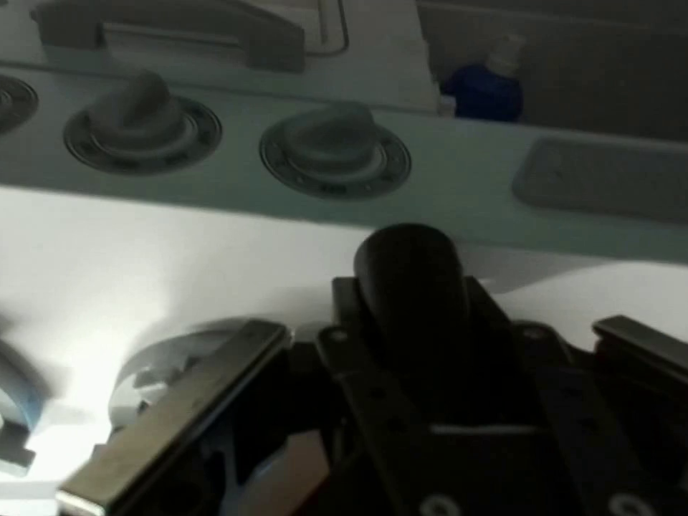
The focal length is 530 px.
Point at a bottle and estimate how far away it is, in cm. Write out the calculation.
Location: (485, 88)
Endpoints: (452, 75), (516, 78)
Apparent size = sqrt((516 - 452)**2 + (78 - 75)**2) = 64 px
Real size ~ 4.5 cm
Depth = focal length * real size / apparent size = 530 * 4.5 / 64 = 37.3 cm
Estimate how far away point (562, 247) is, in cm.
17.6
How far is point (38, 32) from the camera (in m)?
0.27
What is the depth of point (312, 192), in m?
0.19
